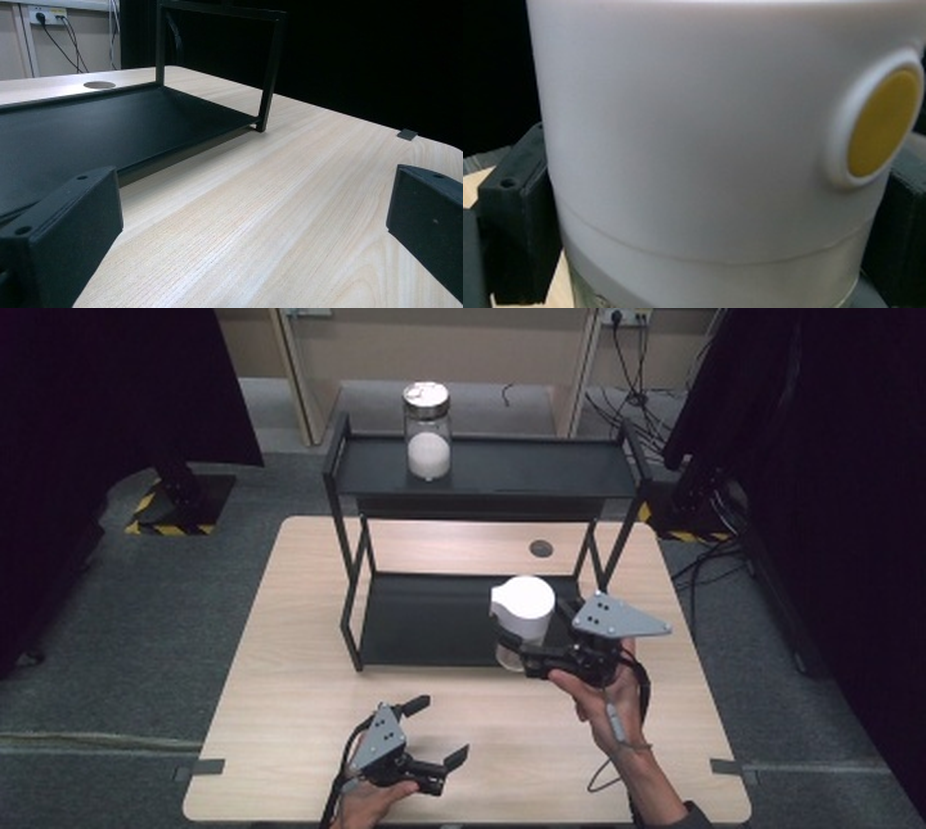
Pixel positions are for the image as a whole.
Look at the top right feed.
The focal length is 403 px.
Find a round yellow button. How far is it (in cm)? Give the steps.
Position in the image: (878, 122)
Edges: (852, 173), (914, 70)
Size in pixels = √((914 − 852)² + (173 − 70)²) = 120 px
Real size ≈ 1.7 cm
Distance from the camera = focal length × real size ÷ size in pixels = 403 × 1.7 ÷ 120 = 5.7 cm
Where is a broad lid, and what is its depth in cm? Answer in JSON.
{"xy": [714, 106], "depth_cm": 5.1}
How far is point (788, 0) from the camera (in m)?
0.046
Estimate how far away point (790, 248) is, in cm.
6.2
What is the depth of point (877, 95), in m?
0.054
